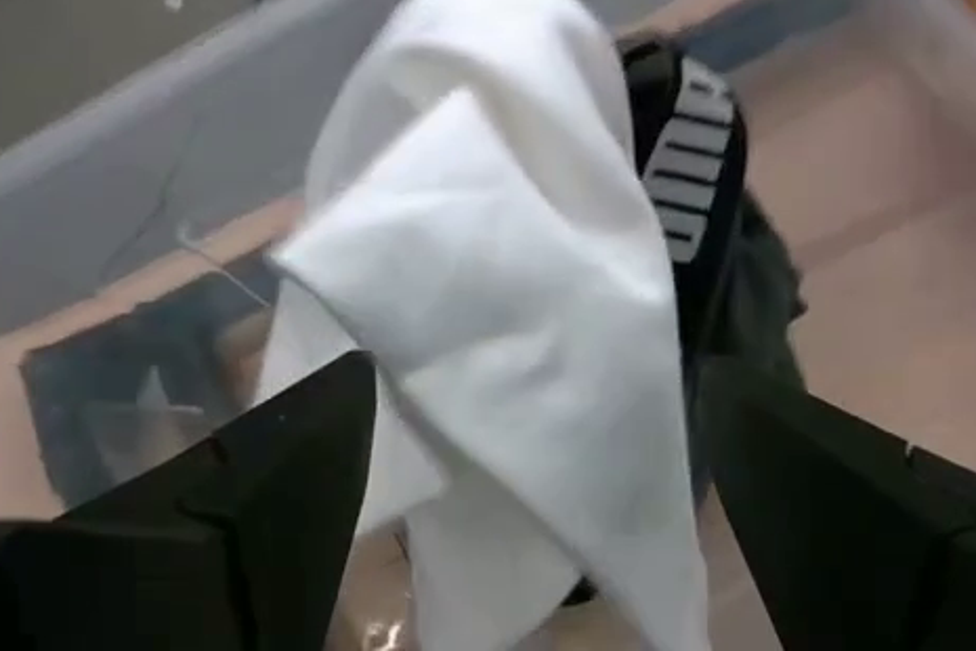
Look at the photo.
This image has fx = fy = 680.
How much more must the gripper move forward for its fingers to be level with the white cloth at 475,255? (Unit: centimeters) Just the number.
1.9
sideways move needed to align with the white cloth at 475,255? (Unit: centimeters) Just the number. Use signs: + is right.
-1.1
